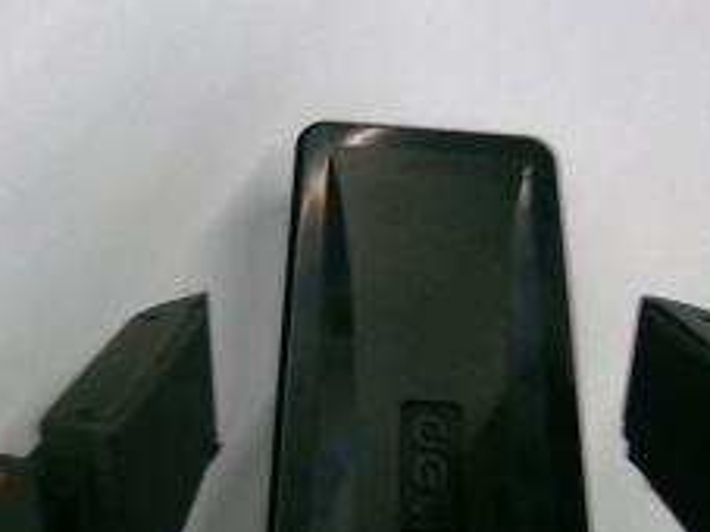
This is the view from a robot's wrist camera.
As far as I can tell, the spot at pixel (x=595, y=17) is 190mm from the camera.
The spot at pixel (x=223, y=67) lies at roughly 175mm from the camera.
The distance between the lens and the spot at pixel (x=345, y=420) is 110mm.
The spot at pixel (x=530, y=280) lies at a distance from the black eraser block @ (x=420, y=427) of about 34mm.
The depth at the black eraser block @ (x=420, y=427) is 110mm.
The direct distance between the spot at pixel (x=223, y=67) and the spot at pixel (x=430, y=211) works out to 78mm.
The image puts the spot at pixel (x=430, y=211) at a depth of 126mm.
